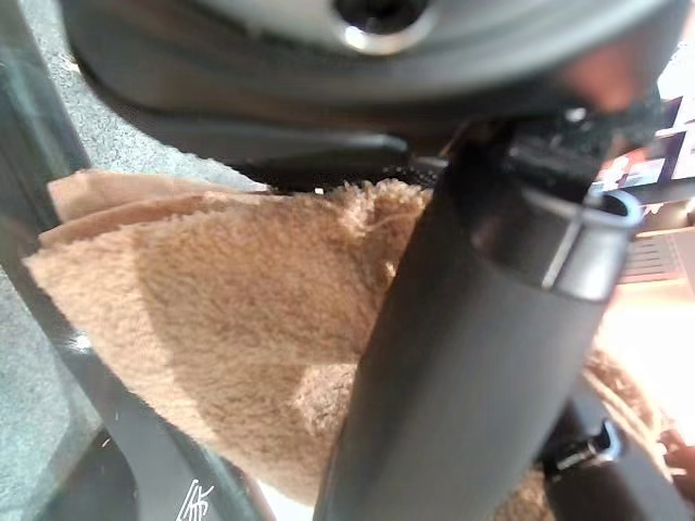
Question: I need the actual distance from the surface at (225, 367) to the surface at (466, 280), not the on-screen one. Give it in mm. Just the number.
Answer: 63

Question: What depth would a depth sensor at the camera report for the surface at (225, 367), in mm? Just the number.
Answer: 83

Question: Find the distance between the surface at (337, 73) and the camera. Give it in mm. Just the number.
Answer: 48

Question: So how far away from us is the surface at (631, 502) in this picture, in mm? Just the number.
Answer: 69

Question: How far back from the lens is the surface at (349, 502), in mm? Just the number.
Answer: 75

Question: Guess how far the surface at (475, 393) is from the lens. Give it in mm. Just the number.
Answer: 60

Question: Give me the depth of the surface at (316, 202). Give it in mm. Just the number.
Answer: 73

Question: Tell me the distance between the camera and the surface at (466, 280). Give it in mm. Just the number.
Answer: 57

